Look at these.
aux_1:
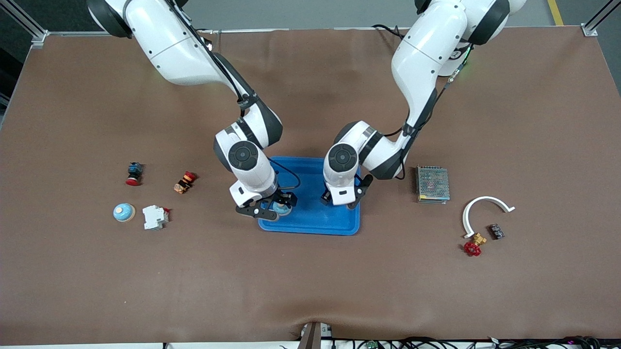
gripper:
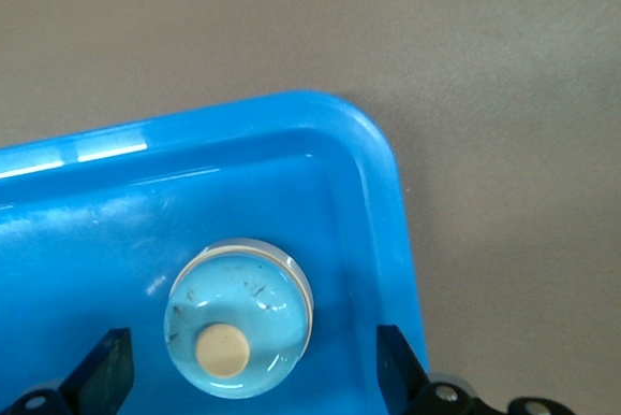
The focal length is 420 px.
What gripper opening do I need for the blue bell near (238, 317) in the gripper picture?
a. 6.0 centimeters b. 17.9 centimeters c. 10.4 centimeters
a
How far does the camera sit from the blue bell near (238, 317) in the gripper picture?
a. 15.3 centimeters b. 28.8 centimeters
a
